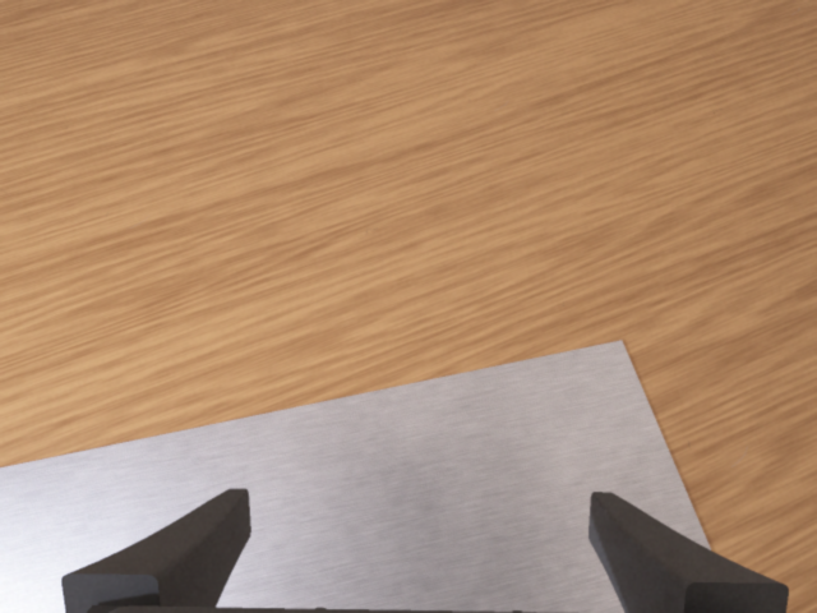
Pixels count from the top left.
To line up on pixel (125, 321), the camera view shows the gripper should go up.
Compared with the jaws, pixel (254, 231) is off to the left.
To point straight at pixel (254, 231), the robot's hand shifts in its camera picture up.
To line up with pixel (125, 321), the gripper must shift left.
